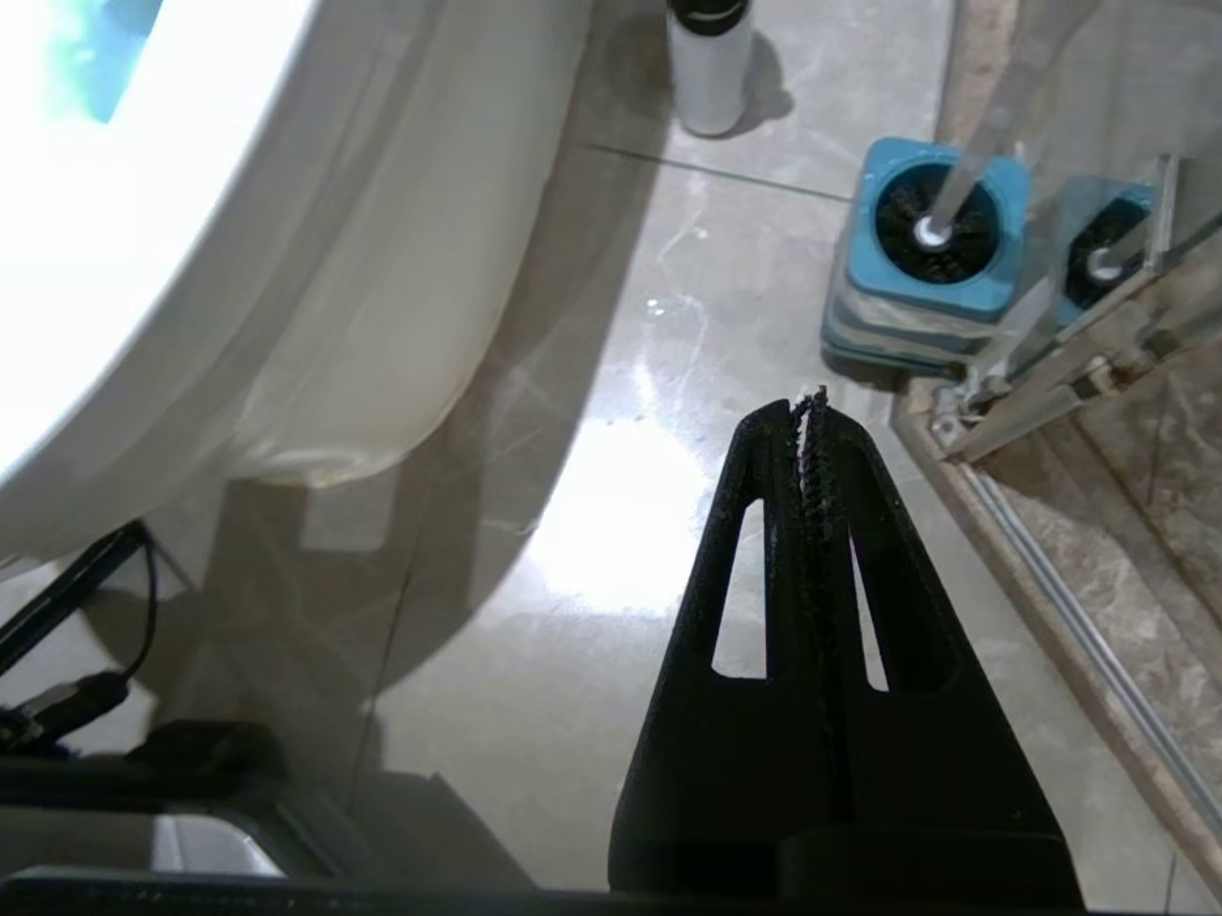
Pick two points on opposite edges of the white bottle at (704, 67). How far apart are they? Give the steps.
True size ≈ 5.5 cm
Edges: (672, 67), (748, 67)
Size in the image = 748 − 672 = 76 px
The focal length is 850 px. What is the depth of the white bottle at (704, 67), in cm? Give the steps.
Distance = focal length × true size / size in the image = 850 × 5.5 / 76 = 61.5 cm
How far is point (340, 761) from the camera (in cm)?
62.0
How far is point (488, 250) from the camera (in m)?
0.620
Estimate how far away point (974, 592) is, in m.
0.645
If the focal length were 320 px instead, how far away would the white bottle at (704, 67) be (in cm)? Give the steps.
Distance = focal length × true size / size in the image = 320 × 5.5 / 76 = 23.2 cm
